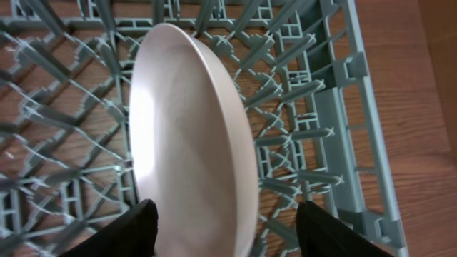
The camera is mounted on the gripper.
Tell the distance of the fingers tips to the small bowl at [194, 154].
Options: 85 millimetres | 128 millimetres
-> 85 millimetres
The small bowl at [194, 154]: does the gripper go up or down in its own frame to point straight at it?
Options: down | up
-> down
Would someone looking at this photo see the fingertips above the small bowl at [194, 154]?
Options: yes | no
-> no
